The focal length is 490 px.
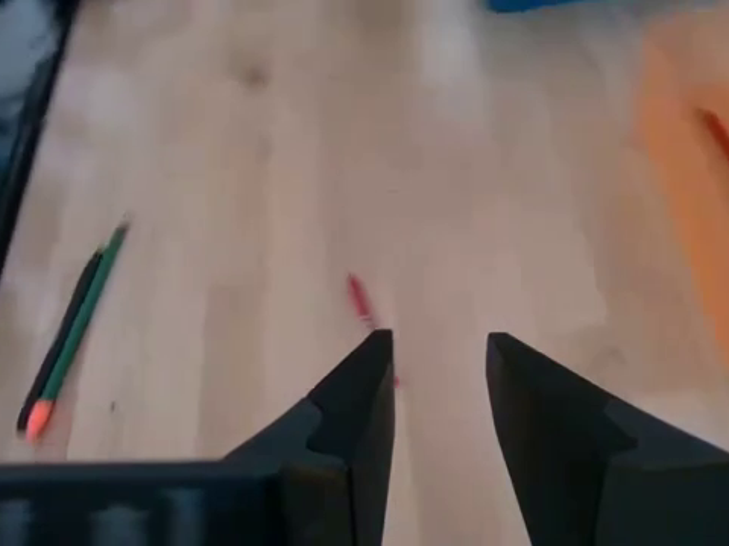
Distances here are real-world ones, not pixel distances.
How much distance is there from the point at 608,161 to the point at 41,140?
0.520 meters

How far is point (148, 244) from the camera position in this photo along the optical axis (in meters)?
0.415

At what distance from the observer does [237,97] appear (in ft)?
1.537

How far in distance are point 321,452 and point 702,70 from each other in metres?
0.464

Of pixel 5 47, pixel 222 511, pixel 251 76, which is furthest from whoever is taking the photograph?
pixel 5 47

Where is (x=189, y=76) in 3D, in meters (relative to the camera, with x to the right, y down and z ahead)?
(-0.172, -0.194, 0.495)

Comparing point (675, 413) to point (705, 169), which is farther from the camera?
point (705, 169)

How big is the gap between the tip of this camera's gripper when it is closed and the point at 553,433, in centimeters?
3.9

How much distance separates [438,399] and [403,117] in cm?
23.9

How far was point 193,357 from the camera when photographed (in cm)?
36.3

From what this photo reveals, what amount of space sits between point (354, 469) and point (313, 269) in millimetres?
315

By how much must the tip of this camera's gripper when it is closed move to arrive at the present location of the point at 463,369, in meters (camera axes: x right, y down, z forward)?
(0.047, 0.045, 0.211)

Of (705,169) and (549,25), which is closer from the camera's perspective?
(705,169)

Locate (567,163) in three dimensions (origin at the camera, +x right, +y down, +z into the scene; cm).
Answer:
(15.6, -8.5, 36.8)

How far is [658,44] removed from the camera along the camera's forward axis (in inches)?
15.70

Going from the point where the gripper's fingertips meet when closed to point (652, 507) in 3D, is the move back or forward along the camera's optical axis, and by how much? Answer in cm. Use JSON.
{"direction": "back", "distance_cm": 6.0}

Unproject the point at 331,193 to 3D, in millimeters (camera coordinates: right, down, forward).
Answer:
(-26, -64, 401)

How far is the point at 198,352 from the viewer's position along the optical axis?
364 millimetres

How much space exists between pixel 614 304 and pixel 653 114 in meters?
0.168

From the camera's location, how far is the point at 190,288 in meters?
0.389

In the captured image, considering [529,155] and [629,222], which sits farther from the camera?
[529,155]

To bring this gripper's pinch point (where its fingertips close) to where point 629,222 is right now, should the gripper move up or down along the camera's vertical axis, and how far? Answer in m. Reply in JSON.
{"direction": "up", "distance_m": 0.054}

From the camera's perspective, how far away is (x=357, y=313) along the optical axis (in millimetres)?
351

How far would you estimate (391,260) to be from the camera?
364mm

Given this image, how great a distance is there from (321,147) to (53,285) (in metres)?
0.246

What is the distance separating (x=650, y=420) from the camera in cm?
6.4

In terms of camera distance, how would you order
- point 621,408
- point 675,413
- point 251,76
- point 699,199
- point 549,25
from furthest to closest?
point 251,76 → point 549,25 → point 699,199 → point 675,413 → point 621,408
